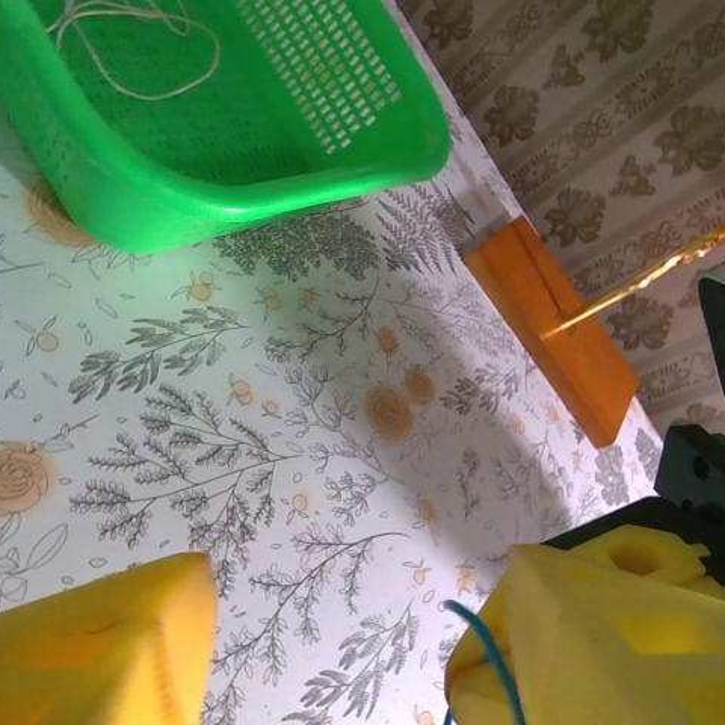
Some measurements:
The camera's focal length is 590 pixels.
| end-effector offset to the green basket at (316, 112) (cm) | left 2.7; up 5.0; forward 39.5 |
